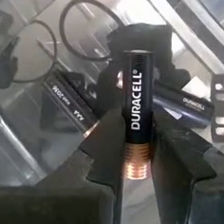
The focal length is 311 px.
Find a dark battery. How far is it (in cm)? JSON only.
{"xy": [133, 112], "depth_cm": 10.2}
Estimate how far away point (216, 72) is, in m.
0.144
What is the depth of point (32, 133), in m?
0.157
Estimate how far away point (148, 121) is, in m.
0.102
